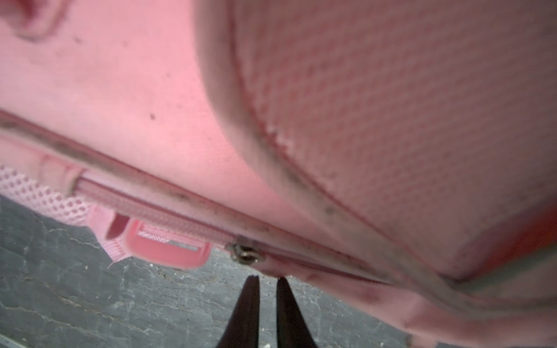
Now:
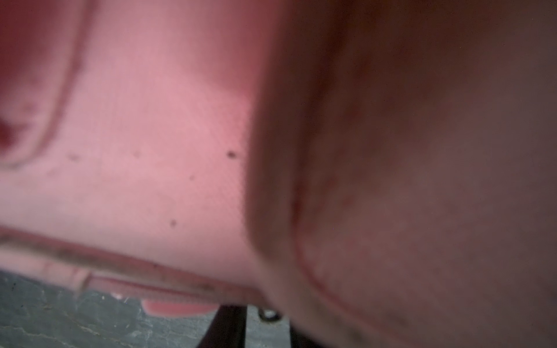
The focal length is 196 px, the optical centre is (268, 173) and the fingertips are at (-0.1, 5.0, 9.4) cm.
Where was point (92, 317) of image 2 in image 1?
[74, 288]
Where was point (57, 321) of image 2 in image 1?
[37, 293]
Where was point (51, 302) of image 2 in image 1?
[32, 272]
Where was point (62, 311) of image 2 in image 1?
[44, 282]
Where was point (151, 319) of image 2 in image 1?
[133, 289]
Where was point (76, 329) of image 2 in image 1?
[57, 300]
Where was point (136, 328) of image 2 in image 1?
[118, 299]
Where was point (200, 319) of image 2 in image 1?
[181, 289]
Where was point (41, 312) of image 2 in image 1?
[21, 283]
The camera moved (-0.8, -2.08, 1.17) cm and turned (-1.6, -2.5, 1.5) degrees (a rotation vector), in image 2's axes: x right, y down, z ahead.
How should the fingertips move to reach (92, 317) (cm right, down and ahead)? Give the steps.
Same point in image 1: (74, 288)
Lens distortion: small
Without the rotation = (74, 288) rotated by (1.6, 2.5, -1.5) degrees = (96, 281)
Shift in y = 281 - 317 = -36 px
Pixels from centre = 281 - 173 = 108 px
Depth = (focal length · move down - pixels from centre · move ahead) / shift = (196 · (-2.08) - 108 · 1.17) / (-36) = (-407.68 - 126.36) / (-36) = -534.04 / (-36) = 14.8 cm
Right of the camera ≈ -13.3 cm
Down from the camera ≈ 10.2 cm
From the fingertips = (right, down, depth) - fingertips = (-13.3, 10.2, 14.8) - (-0.1, 5.0, 9.4) = (-13.2, 5.2, 5.4) cm
Would the fingertips close on that exact spot? no
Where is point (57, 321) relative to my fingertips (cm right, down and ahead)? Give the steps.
Same point in image 1: (37, 293)
Lens distortion: small
Without the rotation = (37, 293) rotated by (1.6, 2.5, -1.5) degrees = (63, 286)
Shift in y = 286 - 321 = -35 px
Pixels from centre = 286 - 173 = 113 px
Depth = (focal length · move down - pixels from centre · move ahead) / shift = (196 · (-2.08) - 113 · 1.17) / (-35) = (-407.68 - 132.21) / (-35) = -539.89 / (-35) = 15.4 cm
Right of the camera ≈ -16.7 cm
Down from the camera ≈ 11.0 cm
From the fingertips = (right, down, depth) - fingertips = (-16.7, 11.0, 15.4) - (-0.1, 5.0, 9.4) = (-16.6, 6.0, 6.0) cm
Would the fingertips close on that exact spot? no
